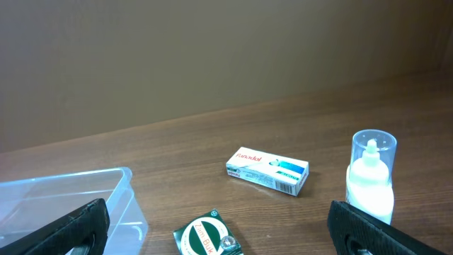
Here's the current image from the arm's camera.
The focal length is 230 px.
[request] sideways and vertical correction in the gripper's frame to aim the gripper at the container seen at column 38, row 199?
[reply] Left 28.5cm, down 17.4cm.
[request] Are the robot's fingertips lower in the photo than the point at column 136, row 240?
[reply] No.
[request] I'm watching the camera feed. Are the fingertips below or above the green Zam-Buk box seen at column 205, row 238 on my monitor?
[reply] Above.
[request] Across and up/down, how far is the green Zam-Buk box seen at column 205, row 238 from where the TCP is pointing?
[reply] Left 2.2cm, down 15.3cm.
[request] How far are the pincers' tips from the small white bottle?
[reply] 14.2cm.
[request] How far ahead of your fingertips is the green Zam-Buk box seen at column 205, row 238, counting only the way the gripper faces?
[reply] 11.3cm.
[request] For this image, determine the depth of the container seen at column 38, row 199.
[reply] 34.7cm.
